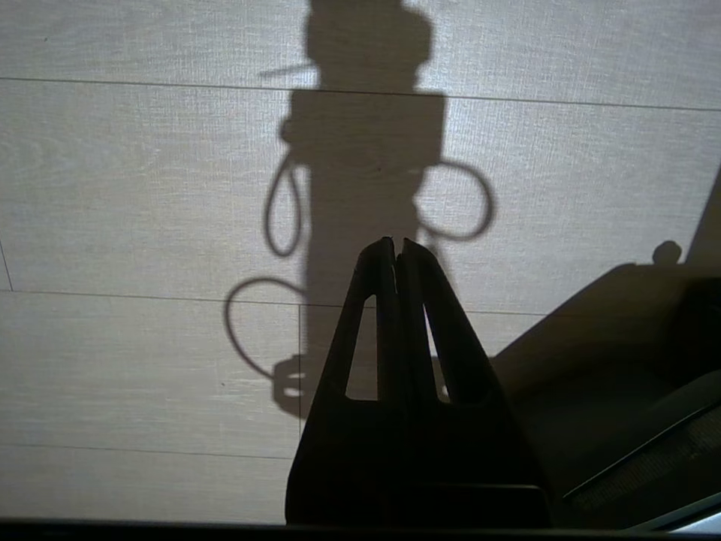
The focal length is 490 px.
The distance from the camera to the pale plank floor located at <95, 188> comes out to 0.437 m.
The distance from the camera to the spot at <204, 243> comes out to 0.455 m.
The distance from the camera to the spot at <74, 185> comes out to 0.436 m.
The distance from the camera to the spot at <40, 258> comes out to 0.464 m.
